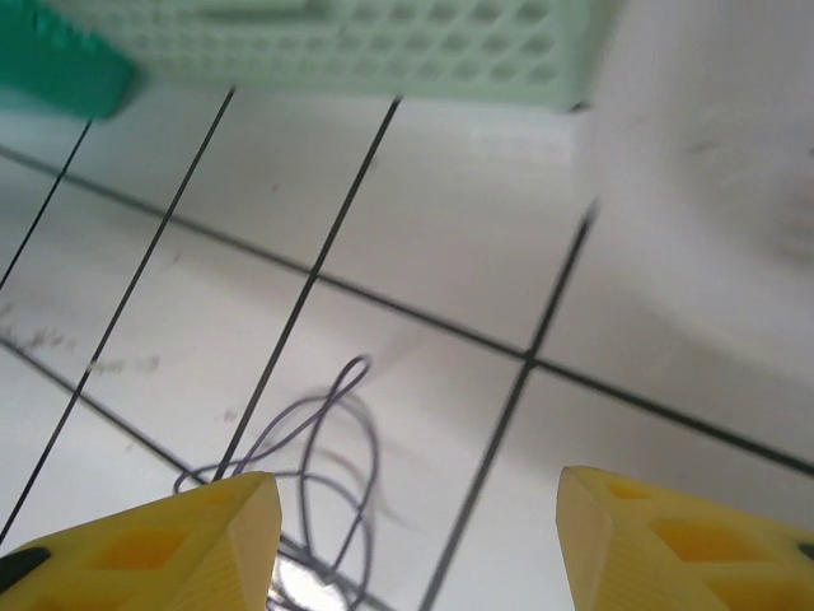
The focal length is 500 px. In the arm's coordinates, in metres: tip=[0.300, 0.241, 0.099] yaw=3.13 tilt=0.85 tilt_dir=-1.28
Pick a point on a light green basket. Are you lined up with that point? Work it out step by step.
Light green basket: pixel (476, 50)
Going straight down, the gripper lands at: (502, 491)
Offset right in the picture ≈ 0.010 m (as if seen from straight overhead; perspective puts the point's pixel left of the landing spot)
Offset up in the picture ≈ 0.146 m
Picture right, in the arm's axes = (cos(yaw), sin(yaw)) = (cos(3.13), sin(3.13)) = (-1.000, 0.012)
Picture up, in the arm's axes = (-sin(yaw), cos(yaw)) = (-0.012, -1.000)
Move = offset right × picture right + offset up × picture up = 0.010 × (-1.000, 0.012) + 0.146 × (-0.012, -1.000) = (-0.012, -0.146) m
Goal = tip + move = (0.300, 0.241) + (-0.012, -0.146) = (0.288, 0.095) m
Distance to move = √((-0.012)² + (-0.146)²) = 0.146 m
Lined up (within 0.02 m)? 0.146 ≥ 0.02, so no
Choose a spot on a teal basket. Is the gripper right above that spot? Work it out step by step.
Teal basket: pixel (66, 69)
Going straight down, the gripper lands at: (502, 491)
Offset right in the picture ≈ -0.201 m
Offset up in the picture ≈ 0.210 m
Picture right, in the arm's axes = (cos(yaw), sin(yaw)) = (cos(3.13), sin(3.13)) = (-1.000, 0.012)
Picture up, in the arm's axes = (-sin(yaw), cos(yaw)) = (-0.012, -1.000)
Move = offset right × picture right + offset up × picture up = -0.201 × (-1.000, 0.012) + 0.210 × (-0.012, -1.000) = (0.198, -0.212) m
Goal = tip + move = (0.300, 0.241) + (0.198, -0.212) = (0.498, 0.029) m
Distance to move = √(0.198² + (-0.212)²) = 0.290 m
Lined up (within 0.02 m)? 0.290 ≥ 0.02, so no
